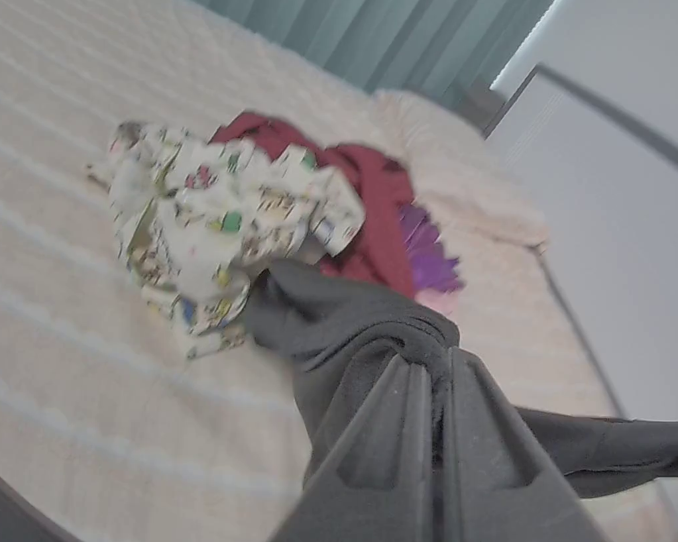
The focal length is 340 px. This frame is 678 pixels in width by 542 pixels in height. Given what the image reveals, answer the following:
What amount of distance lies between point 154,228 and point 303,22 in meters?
1.334

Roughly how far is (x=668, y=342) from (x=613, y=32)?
0.966 meters

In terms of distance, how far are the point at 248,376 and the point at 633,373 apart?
63.4 centimetres

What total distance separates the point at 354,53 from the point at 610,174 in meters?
1.183

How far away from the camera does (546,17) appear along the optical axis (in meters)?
1.041

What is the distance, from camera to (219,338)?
357 mm

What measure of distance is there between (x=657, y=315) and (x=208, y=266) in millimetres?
706

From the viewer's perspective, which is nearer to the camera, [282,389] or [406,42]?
[282,389]

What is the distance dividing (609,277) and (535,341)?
221 millimetres

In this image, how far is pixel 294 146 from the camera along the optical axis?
0.455m

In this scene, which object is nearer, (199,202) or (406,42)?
(199,202)

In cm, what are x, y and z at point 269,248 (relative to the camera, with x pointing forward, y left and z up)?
(37.1, 7.3, 2.2)

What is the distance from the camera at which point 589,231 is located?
65.6 cm

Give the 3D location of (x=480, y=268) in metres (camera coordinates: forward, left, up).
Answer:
(0.688, -0.292, -0.002)

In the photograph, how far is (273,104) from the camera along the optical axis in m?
0.744

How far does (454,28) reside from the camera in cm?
119.7

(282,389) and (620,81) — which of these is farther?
(620,81)

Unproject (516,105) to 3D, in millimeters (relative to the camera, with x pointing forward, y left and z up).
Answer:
(1052, -647, 604)

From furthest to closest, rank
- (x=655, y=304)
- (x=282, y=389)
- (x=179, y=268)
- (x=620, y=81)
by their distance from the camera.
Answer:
(x=620, y=81) > (x=655, y=304) > (x=282, y=389) > (x=179, y=268)

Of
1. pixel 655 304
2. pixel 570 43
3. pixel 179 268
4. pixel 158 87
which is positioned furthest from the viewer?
pixel 570 43

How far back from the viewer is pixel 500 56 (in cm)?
125.2

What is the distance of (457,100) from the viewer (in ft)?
4.689

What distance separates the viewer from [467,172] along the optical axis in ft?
2.490
